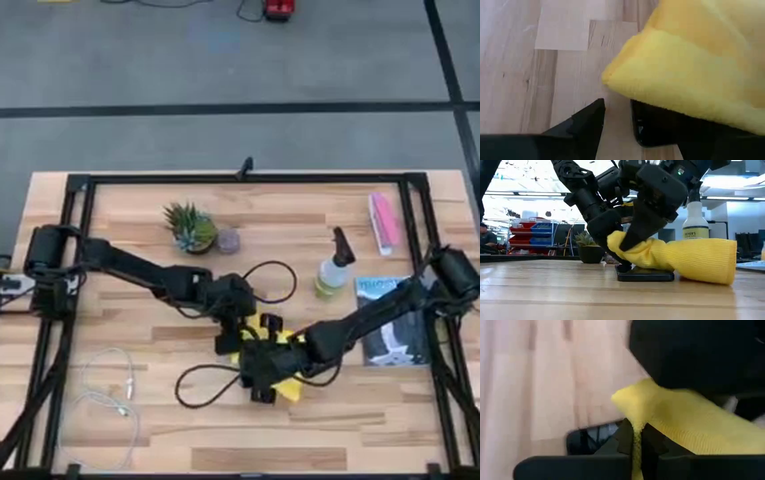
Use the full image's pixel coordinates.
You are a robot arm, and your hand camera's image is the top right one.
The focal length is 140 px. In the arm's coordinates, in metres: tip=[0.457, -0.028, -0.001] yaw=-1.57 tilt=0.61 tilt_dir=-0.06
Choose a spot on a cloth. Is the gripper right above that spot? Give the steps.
Cloth: at (689, 76)
Where the gripper would land: (637, 106)
Offset right in the picture ≈ 0.024 m
Offset up in the picture ≈ 0.013 m
Picture right, in the arm's axes = (cos(yaw), sin(yaw)) = (cos(-1.57), sin(-1.57)) = (0.001, -1.000)
Picture up, in the arm's axes = (-sin(yaw), cos(yaw)) = (1.000, 0.001)
Move = offset right × picture right + offset up × picture up = 0.024 × (0.001, -1.000) + 0.013 × (1.000, 0.001) = (0.013, -0.024) m
Target = tip + move = (0.457, -0.028) + (0.013, -0.024) = (0.470, -0.052) m
Length of the move = √(0.013² + (-0.024)²) = 0.027 m
Lined up (within 0.02 m)? 0.027 ≥ 0.02, so no
